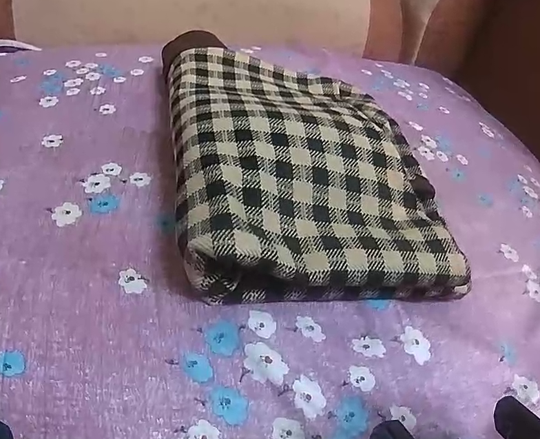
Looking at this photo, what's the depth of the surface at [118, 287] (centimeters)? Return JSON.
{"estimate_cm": 25}
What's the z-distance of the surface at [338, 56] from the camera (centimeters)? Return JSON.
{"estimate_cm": 73}
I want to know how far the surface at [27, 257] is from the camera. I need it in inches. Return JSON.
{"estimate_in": 10}
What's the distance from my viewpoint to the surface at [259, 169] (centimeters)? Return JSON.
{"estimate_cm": 29}
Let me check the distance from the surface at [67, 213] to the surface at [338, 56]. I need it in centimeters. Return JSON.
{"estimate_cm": 59}
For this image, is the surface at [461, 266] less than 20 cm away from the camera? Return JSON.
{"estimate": false}
